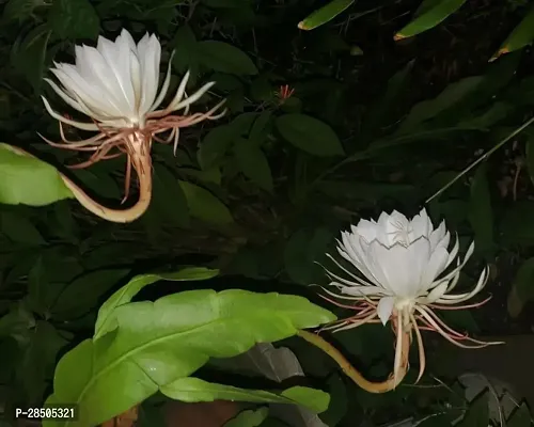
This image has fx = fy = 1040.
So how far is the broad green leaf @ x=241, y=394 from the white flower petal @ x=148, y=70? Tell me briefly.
About 0.327 m, straight-line.
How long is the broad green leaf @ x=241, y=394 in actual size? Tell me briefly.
close to 0.156 m
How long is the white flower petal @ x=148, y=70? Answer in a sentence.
I'd put the white flower petal @ x=148, y=70 at 0.081 m.
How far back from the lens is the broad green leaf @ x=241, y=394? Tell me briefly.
Roughly 0.960 m.
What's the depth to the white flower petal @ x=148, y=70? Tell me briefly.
Roughly 1.023 m from the viewpoint.
